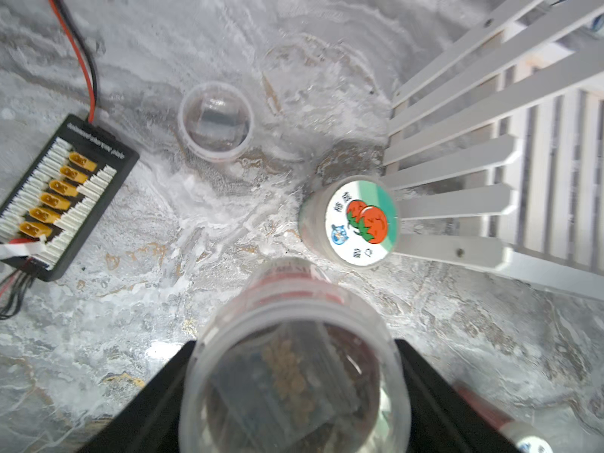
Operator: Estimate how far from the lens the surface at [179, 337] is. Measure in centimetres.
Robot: 27.8 centimetres
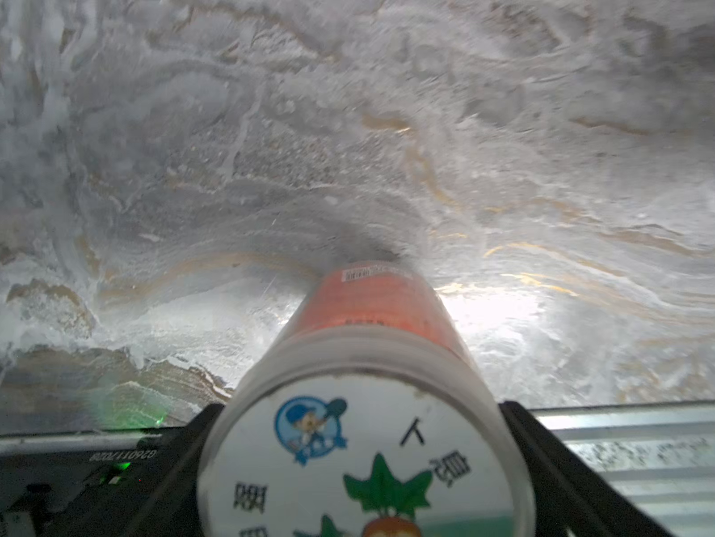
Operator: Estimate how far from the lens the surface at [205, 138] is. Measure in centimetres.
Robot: 16.4 centimetres
